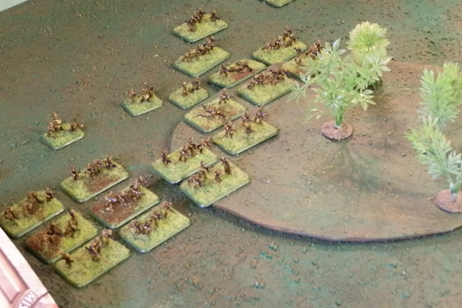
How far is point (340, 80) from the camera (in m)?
0.80
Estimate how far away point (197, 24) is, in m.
0.99
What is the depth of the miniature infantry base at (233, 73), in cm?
92.8
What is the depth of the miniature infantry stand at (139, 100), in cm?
89.8
